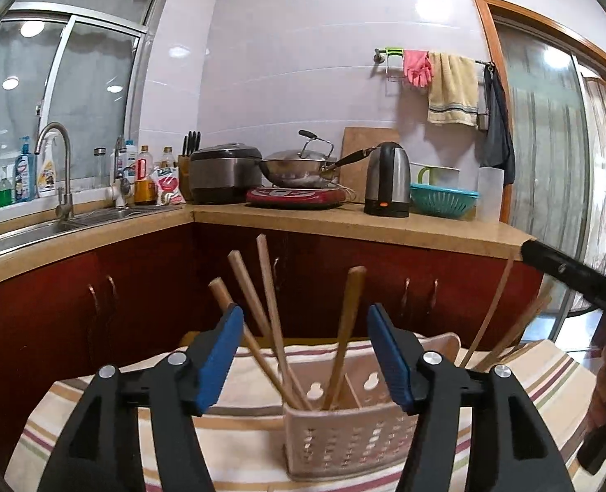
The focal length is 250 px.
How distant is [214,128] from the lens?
1.358m

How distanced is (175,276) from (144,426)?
585 millimetres

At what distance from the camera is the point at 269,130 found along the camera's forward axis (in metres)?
1.236

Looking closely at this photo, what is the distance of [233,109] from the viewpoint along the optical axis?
1.287 m

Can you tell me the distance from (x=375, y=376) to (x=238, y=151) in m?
0.910

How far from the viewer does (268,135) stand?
1244 millimetres

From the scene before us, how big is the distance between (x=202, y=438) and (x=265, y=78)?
4.927 ft

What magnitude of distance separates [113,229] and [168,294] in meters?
0.293

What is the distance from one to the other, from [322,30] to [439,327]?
145.0cm

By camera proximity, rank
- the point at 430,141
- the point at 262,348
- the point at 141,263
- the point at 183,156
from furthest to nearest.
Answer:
the point at 183,156, the point at 430,141, the point at 141,263, the point at 262,348

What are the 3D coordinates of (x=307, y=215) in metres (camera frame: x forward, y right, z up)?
(0.705, 0.014, 0.086)

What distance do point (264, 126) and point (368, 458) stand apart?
1385mm

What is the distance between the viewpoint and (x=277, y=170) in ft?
2.817

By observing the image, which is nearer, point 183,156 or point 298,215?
point 298,215

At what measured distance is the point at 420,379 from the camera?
68 millimetres

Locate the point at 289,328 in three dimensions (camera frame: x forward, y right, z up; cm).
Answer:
(75.8, -4.4, -25.6)

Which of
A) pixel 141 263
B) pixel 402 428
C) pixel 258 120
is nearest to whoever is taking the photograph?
pixel 402 428

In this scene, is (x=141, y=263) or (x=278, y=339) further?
(x=141, y=263)

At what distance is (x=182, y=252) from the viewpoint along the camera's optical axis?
0.774m

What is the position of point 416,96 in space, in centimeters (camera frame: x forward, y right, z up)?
(93.1, 51.5, 68.4)

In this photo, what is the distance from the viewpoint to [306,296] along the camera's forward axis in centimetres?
70.8

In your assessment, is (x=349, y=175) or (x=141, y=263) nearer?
(x=141, y=263)

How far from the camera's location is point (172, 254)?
0.732m
